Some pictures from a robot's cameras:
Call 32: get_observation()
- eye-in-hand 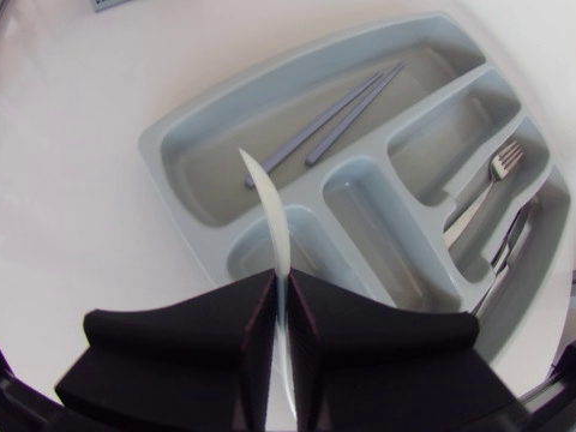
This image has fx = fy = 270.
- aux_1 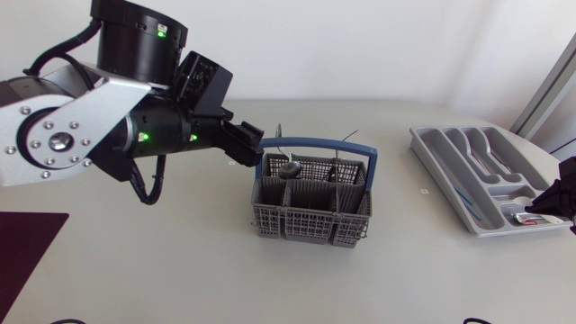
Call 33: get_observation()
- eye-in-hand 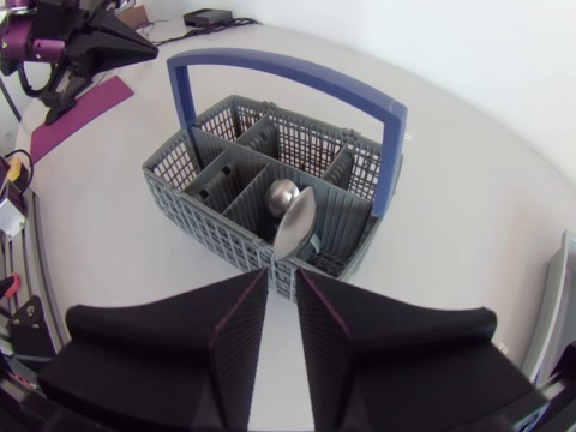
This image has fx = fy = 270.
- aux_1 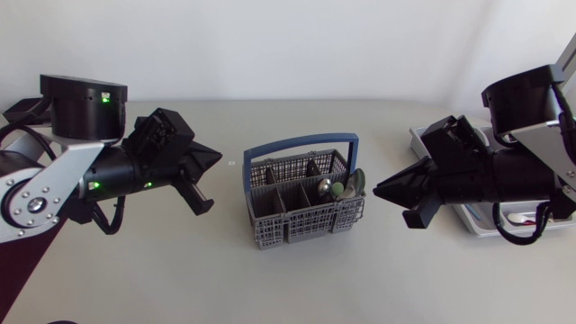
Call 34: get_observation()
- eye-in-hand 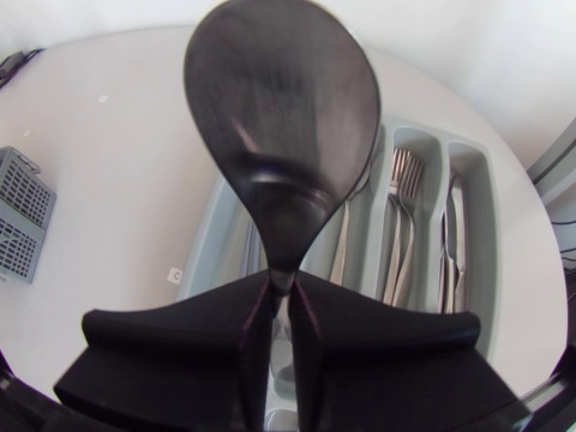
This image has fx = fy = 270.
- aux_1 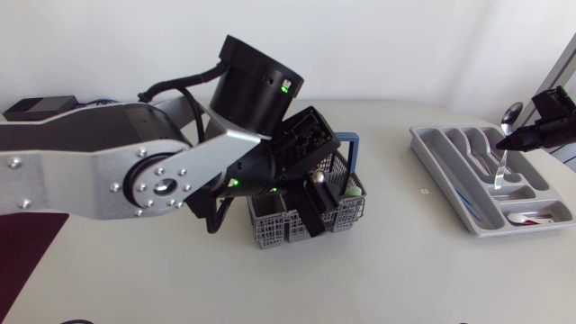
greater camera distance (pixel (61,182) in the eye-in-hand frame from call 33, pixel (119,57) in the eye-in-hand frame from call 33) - Pixel (61,182) in the eye-in-hand frame from call 33
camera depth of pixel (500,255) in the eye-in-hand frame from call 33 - 301 mm
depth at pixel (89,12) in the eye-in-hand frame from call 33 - 166 mm
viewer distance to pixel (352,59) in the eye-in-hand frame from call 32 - 212 mm
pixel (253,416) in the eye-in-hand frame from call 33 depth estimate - 216 mm
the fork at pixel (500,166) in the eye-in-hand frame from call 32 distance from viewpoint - 231 mm
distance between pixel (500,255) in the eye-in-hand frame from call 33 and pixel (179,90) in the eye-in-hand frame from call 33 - 452 mm
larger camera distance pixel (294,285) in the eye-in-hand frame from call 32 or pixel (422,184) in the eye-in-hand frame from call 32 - Pixel (422,184) in the eye-in-hand frame from call 32
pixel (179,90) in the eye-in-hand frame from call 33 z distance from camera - 230 mm
